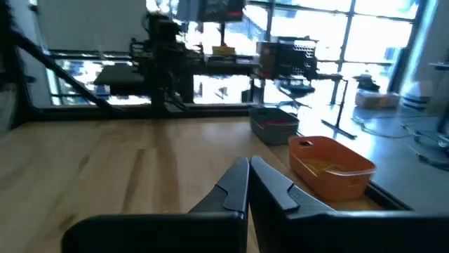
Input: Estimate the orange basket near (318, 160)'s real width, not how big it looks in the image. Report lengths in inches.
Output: 6.0 in.
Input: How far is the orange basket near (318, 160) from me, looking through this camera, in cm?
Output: 49.2 cm.
